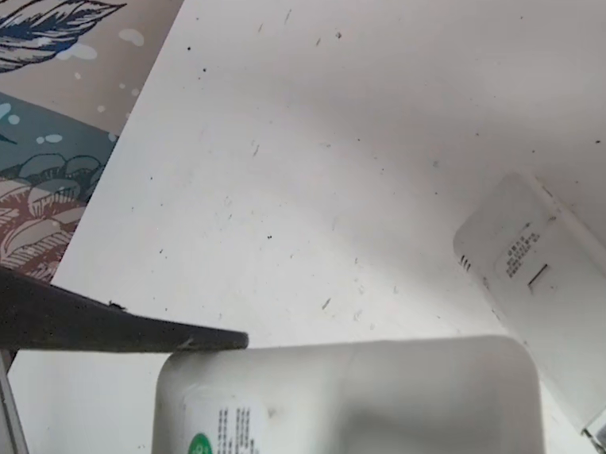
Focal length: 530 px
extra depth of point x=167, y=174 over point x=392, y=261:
0.255 m
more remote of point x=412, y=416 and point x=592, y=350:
point x=592, y=350
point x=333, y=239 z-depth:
0.352 m
